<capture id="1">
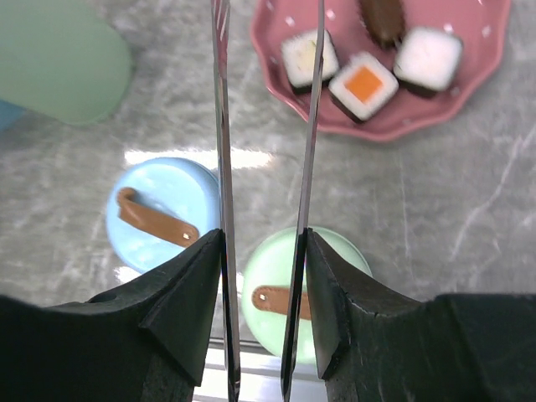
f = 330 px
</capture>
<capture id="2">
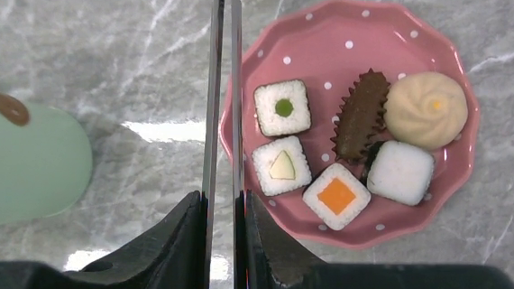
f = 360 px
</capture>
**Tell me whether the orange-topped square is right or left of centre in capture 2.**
right

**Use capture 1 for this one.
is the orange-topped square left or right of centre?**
right

